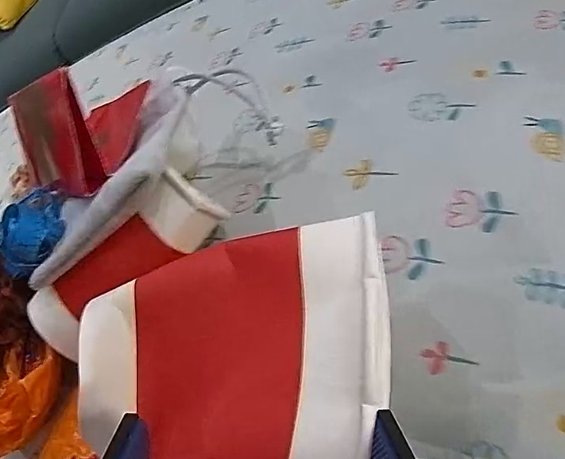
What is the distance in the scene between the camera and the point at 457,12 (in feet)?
0.709

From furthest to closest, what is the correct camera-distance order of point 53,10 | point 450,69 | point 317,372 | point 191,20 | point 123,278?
point 53,10 > point 191,20 > point 450,69 > point 123,278 > point 317,372

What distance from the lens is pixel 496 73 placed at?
0.606 feet

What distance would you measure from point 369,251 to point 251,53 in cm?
19.8

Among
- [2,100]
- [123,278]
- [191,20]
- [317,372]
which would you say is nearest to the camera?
[317,372]

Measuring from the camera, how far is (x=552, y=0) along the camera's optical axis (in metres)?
0.190

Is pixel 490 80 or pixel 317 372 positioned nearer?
pixel 317 372

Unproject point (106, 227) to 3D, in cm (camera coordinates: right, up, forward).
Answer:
(-6.2, 0.2, 16.7)

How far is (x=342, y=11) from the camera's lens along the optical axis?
0.263 meters

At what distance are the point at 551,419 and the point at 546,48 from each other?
14.8cm

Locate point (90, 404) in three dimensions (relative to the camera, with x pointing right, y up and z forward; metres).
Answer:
(-0.060, -0.053, 0.139)

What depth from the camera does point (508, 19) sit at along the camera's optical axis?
197 mm

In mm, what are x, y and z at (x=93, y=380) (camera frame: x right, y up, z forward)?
(-59, -46, 140)

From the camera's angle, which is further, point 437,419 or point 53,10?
point 53,10

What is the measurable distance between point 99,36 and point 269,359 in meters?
0.919

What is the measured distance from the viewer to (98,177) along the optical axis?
18.3 cm

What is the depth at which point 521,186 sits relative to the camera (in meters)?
0.155

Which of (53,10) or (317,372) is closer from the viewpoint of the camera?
(317,372)

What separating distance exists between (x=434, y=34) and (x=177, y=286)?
0.168 meters

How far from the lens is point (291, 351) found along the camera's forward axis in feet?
0.411

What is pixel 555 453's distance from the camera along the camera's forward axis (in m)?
0.108

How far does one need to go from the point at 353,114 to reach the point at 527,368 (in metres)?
0.131

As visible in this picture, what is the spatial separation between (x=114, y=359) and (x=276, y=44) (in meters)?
0.207
